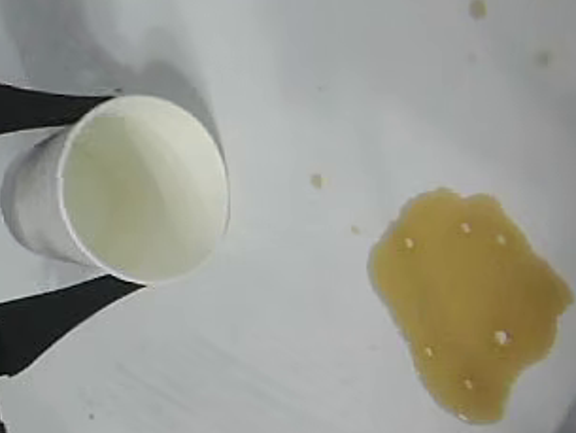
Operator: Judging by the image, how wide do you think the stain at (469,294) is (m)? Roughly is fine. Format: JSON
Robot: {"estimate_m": 0.06}
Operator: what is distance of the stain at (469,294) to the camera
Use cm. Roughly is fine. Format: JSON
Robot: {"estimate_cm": 30}
